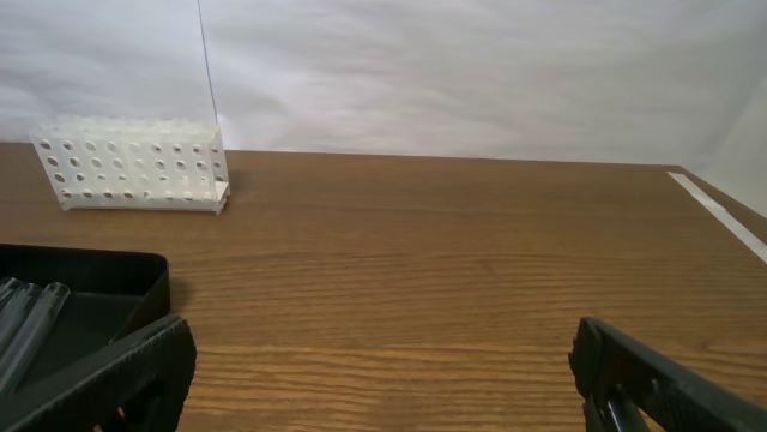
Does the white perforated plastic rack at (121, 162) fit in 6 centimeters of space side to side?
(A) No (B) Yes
(A)
